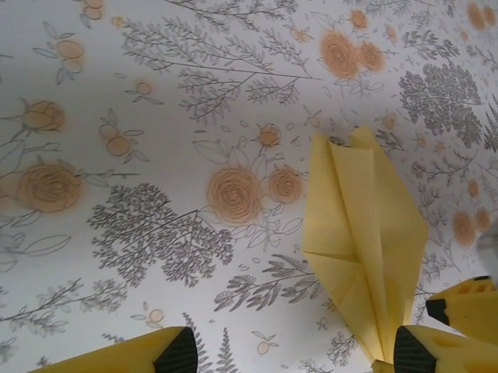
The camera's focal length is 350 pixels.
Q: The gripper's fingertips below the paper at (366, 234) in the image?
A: Yes.
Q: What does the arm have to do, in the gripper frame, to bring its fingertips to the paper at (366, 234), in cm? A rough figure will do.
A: right: 6, down: 6, forward: 17
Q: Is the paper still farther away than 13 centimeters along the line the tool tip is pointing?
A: Yes.
